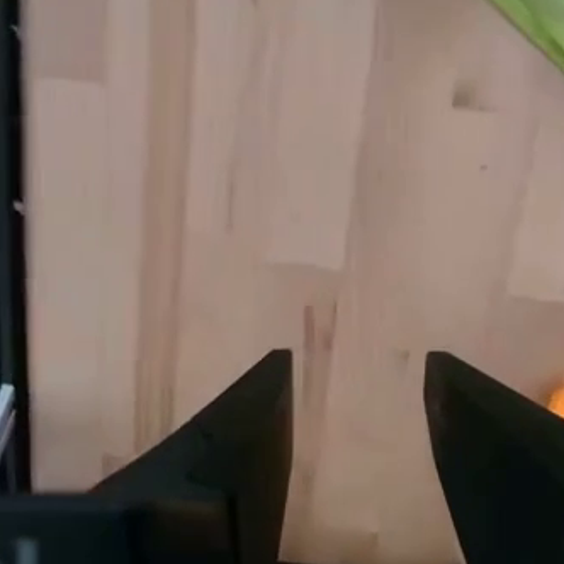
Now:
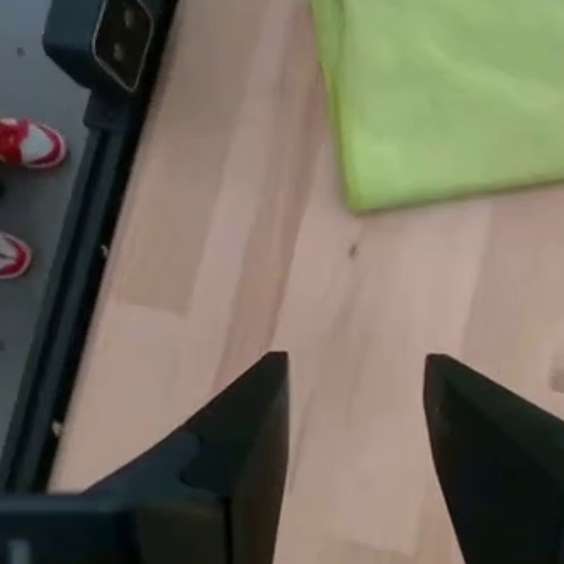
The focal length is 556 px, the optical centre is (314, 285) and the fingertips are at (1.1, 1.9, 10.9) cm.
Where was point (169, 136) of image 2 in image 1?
out of view
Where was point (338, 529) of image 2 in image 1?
[271, 255]
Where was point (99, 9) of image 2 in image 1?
out of view
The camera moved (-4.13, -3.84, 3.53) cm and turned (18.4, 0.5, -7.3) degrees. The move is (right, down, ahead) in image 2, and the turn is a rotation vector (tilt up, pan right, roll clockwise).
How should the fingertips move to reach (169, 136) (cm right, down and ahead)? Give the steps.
Match in image 1: out of view, so can't triangulate
Depth ~ 29.5 cm
Right of the camera = (x - centre x) * depth / focal length = (169 - 314) * 29.5 / 556 = -7.7 cm
Down from the camera = (y - centre y) * depth / focal length = (136 - 285) * 29.5 / 556 = -7.9 cm
Offset = (right, down, depth) - fingertips = (-7.7, -7.9, 29.5) - (1.1, 1.9, 10.9) = (-8.8, -9.8, 18.6) cm
Would closing now pinch that exact spot? no
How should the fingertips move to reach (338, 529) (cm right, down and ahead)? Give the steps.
Match in image 1: (271, 255)
Lens distortion: small
With the camera's turn undone = (271, 255) rotated by (-18.4, -0.5, 7.3) degrees = (257, 431)
Disparity in y = 431 - 529 = -98 px
Pixels from centre = 431 - 285 = 146 px
Depth = (focal length * move down - pixels from centre * move ahead) / disparity = (556 * (-3.84) - 146 * 3.53) / (-98) = (-2135.04 - 515.38) / (-98) = -2650.42 / (-98) = 27.0 cm
Right of the camera = (x - centre x) * depth / focal length = (338 - 314) * 27.0 / 556 = 1.2 cm
Down from the camera = (y - centre y) * depth / focal length = (529 - 285) * 27.0 / 556 = 11.8 cm
Offset = (right, down, depth) - fingertips = (1.2, 11.8, 27.0) - (1.1, 1.9, 10.9) = (0.1, 9.9, 16.1) cm
Would closing now pinch that exact spot? no
